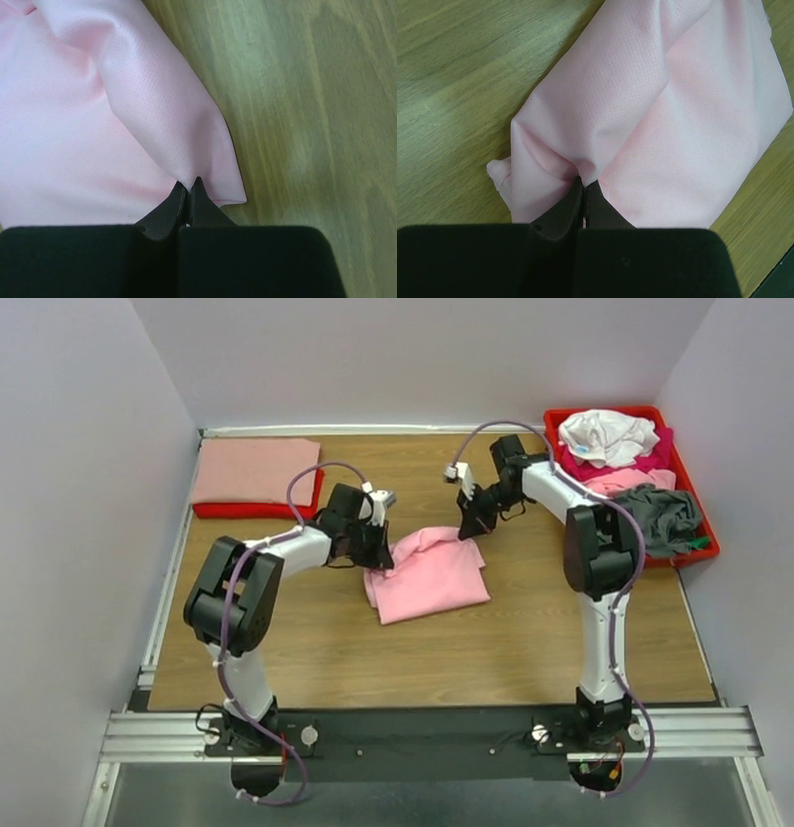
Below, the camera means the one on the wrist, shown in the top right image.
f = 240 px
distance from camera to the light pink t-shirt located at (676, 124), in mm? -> 166 mm.
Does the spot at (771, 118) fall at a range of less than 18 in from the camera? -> Yes.
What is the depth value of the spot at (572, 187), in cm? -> 12.3 cm.
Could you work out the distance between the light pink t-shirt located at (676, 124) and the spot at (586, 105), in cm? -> 7.5 cm.
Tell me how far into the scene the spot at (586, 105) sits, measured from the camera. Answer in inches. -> 4.8 in.
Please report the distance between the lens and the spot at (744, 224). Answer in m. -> 0.272 m.
